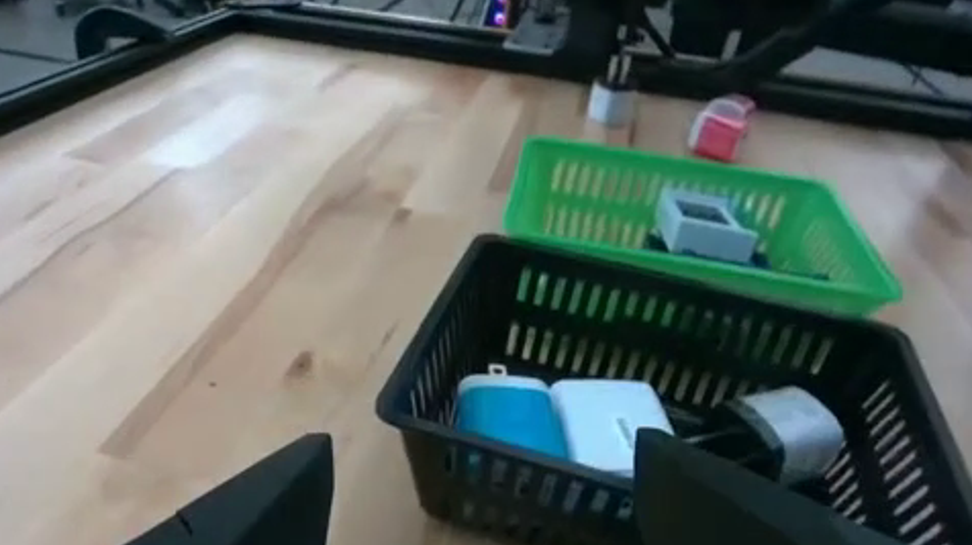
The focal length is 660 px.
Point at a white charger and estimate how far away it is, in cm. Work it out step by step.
Pixel: (609, 409)
Opposite edges: (562, 427), (670, 427)
Span in the image = 670 − 562 = 108 px
Actual span ≈ 3.6 cm
Depth = focal length × actual span / span in the image = 660 × 3.6 / 108 = 22.0 cm
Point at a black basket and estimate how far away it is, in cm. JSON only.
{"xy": [554, 313], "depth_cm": 26.1}
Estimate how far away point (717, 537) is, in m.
0.080
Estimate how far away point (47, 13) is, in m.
3.921
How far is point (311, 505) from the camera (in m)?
0.091
